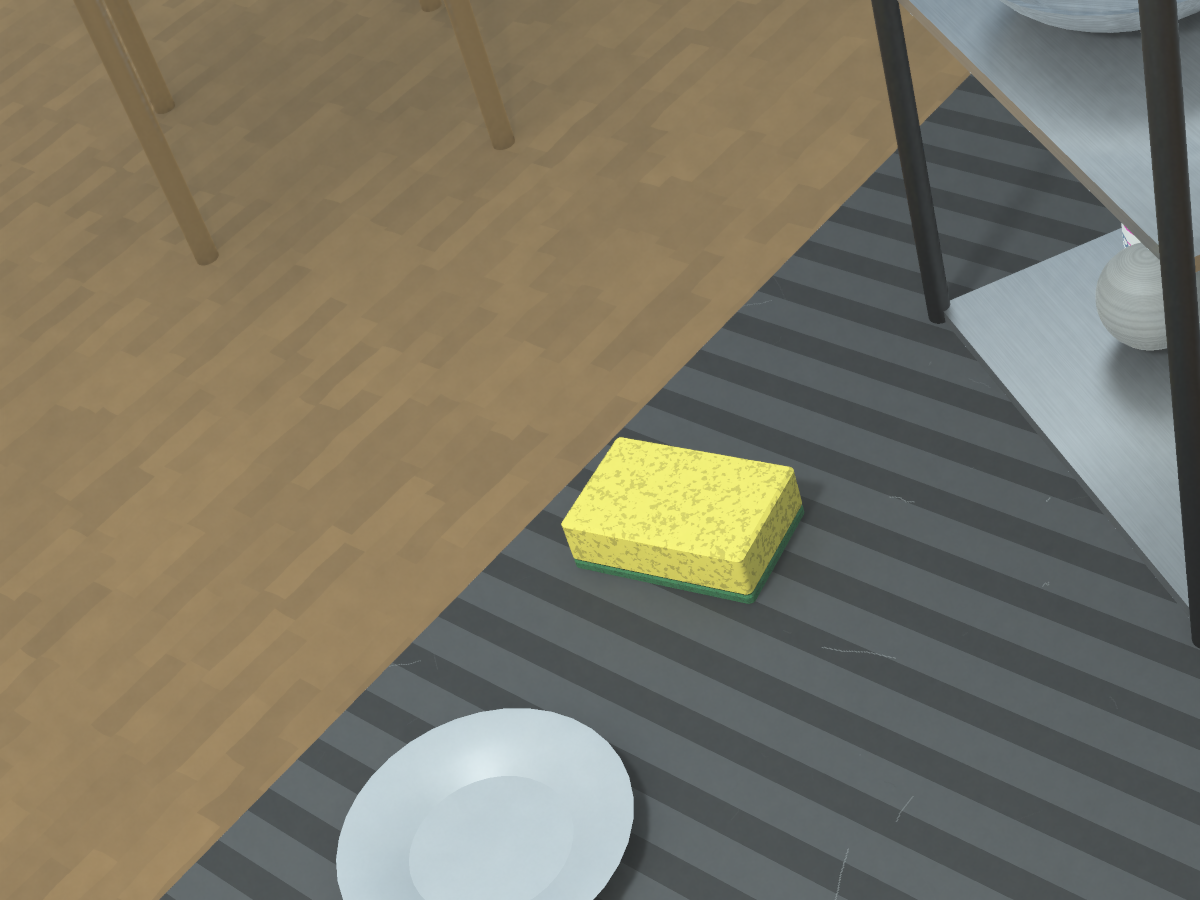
- Compare the depth of the plate at (490, 814) and pixel (633, 409); which is closer to the camera?
= plate at (490, 814)
- Depth reading at pixel (1004, 118) in m? Number only.
= 1.30
- What's the spatial distance between the plate at (490, 814) and pixel (1004, 118) in m? Number only.
= 0.57
- Ranking the sponge at (684, 519) and pixel (616, 311) by distance from the camera, which comes out farther?
= pixel (616, 311)
- Estimate, in the real 3D scene, the distance from pixel (542, 893) to the sponge at (684, 519). (Unit: m) Number only.
= 0.21
- Tell me how far it is between pixel (633, 409) and pixel (616, 311). (Unit: m) Number only.
= 0.16
